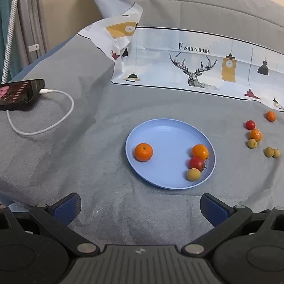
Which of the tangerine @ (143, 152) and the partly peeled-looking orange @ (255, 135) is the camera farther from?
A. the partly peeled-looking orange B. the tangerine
A. the partly peeled-looking orange
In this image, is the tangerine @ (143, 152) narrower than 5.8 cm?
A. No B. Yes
B. Yes
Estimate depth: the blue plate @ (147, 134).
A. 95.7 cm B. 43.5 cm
B. 43.5 cm
